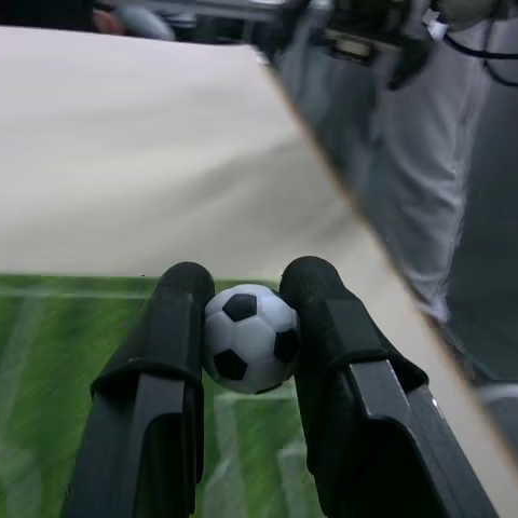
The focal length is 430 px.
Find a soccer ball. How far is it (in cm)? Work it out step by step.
Position in the image: (250, 337)
Edges: (251, 284), (251, 394)
Apparent size = 394 - 284 = 110 px
Real size ≈ 2.1 cm
Depth = focal length · real size / apparent size = 430 · 2.1 / 110 = 8.2 cm
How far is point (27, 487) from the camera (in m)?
0.123
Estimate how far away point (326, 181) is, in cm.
28.4
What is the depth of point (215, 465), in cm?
13.2
